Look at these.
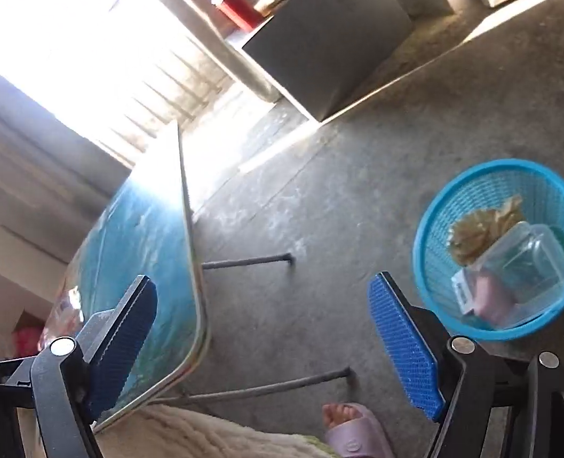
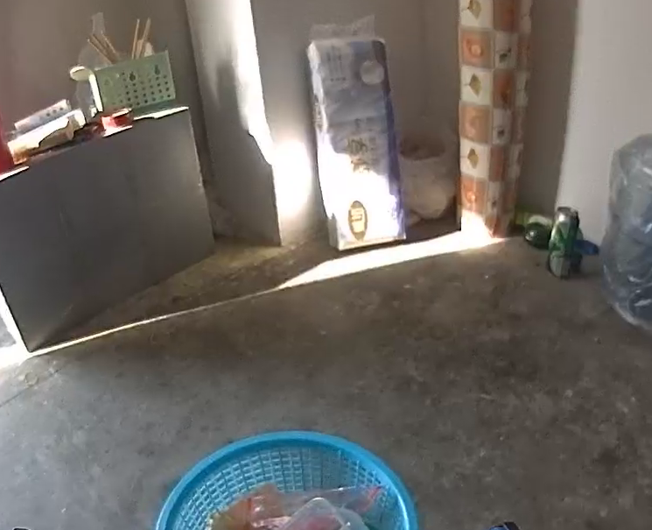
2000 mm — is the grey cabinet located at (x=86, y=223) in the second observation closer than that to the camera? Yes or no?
Yes.
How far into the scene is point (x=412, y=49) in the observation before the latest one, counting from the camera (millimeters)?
959 mm.
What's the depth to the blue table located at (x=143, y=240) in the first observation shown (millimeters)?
447 mm.
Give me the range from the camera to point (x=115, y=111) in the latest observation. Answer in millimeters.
1151 mm.
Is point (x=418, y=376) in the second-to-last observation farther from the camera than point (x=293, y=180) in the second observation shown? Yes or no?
No.
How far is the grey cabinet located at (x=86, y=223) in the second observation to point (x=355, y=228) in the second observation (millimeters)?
638 mm.
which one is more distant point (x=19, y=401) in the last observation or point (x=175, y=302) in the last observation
Point (x=175, y=302) in the last observation.
